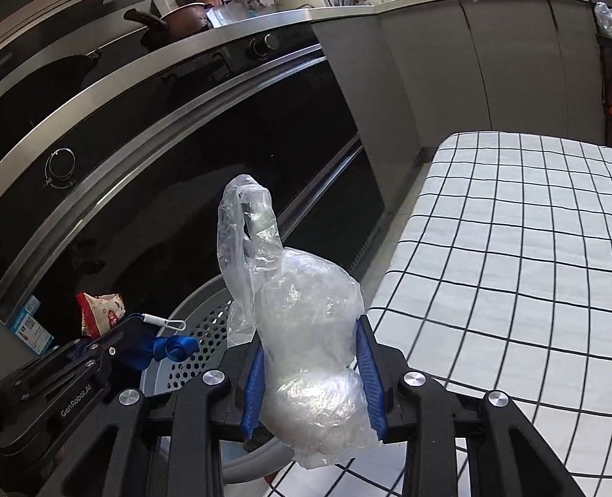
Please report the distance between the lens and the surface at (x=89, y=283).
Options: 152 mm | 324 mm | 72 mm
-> 324 mm
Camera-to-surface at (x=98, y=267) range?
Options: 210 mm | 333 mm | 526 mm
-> 333 mm
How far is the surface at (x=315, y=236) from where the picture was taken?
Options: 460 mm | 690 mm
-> 690 mm
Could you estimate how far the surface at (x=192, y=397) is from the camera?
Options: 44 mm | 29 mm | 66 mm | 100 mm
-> 66 mm
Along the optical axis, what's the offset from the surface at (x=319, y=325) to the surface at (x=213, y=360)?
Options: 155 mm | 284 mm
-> 284 mm
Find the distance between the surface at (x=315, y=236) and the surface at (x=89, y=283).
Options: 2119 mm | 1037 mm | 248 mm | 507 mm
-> 507 mm
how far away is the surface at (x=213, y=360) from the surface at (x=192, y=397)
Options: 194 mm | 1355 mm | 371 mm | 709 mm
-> 371 mm
